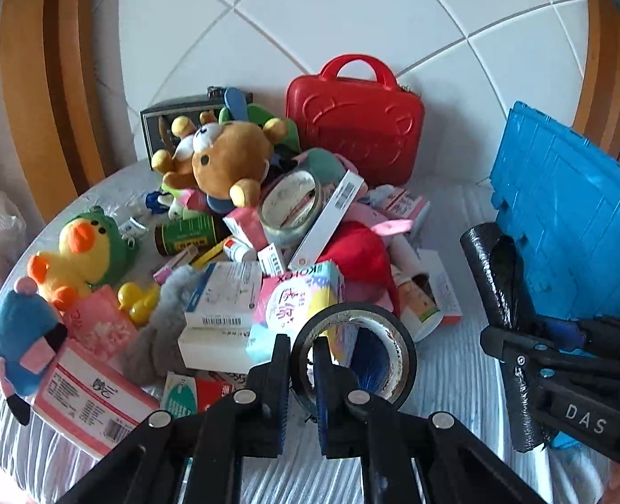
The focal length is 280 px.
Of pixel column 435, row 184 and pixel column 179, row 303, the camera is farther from pixel column 435, row 184.
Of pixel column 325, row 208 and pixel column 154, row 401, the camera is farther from pixel column 325, row 208.
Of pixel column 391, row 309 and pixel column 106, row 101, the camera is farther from pixel column 106, row 101.
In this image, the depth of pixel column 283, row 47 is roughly 53.7 cm.
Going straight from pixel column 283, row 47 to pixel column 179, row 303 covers 62.8 cm.
